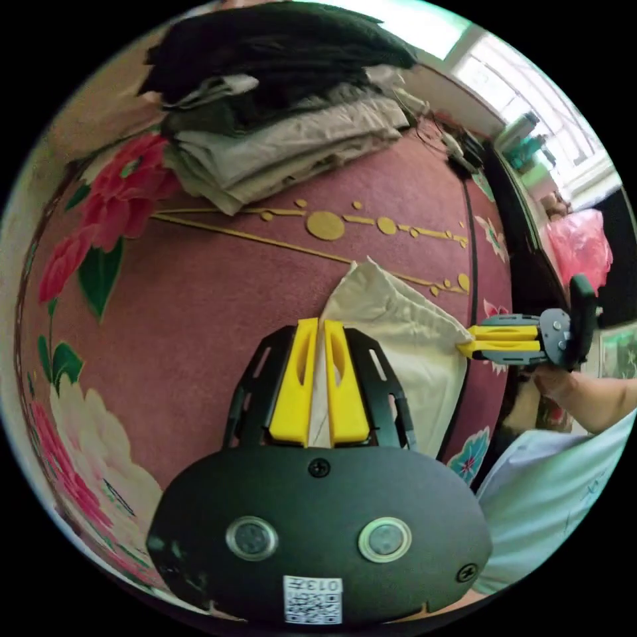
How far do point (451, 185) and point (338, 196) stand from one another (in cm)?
30.2

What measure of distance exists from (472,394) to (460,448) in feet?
0.292

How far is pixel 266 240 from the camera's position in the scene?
0.671 feet

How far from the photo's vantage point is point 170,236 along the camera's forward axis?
189 mm

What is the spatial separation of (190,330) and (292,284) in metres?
0.128

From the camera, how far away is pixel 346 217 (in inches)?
8.81

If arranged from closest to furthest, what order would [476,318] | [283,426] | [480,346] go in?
[283,426]
[480,346]
[476,318]

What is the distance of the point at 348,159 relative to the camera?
0.764ft

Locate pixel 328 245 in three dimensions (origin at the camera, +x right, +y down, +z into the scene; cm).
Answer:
(1.0, -9.4, 21.4)

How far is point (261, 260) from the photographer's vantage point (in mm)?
202

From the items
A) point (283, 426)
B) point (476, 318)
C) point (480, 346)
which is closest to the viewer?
point (283, 426)

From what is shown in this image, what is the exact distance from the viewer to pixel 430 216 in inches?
9.88

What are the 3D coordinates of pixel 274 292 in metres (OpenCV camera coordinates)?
(-0.050, -0.034, 0.199)

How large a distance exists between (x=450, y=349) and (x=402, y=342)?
8.1 cm

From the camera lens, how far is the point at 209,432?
16.5cm

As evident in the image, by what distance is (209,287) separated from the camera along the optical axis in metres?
0.189

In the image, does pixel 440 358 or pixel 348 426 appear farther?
pixel 440 358

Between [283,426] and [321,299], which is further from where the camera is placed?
[321,299]

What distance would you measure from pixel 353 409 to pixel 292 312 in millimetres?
143

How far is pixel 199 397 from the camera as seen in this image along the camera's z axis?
0.170 metres

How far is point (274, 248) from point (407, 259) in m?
0.172

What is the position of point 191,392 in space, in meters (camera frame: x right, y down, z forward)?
(-0.142, 0.075, 0.169)
